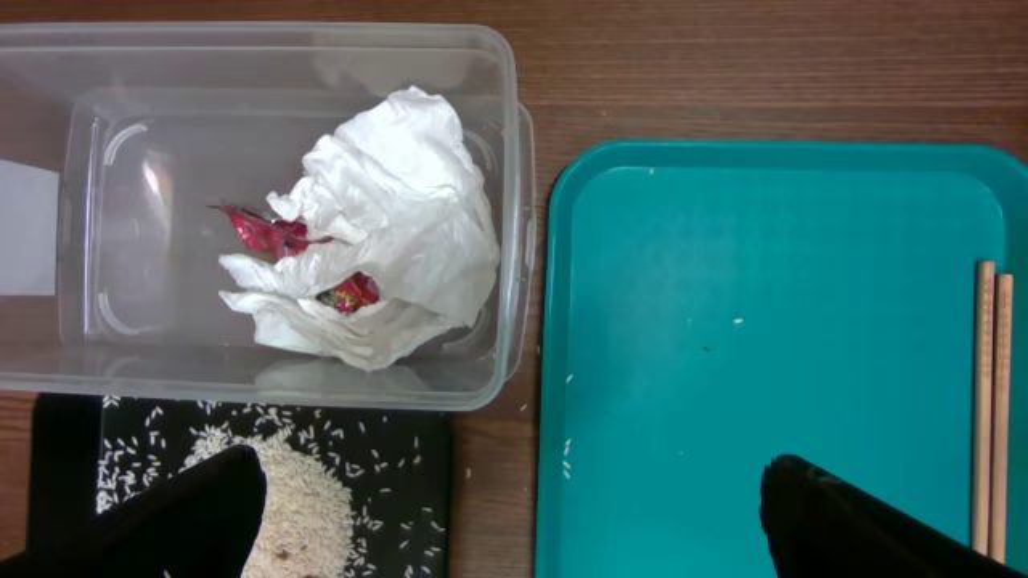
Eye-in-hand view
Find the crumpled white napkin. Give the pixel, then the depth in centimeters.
(x=402, y=225), 32.0 centimetres
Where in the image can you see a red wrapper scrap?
(x=264, y=233)
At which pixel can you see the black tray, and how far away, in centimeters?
(x=402, y=442), 34.7 centimetres
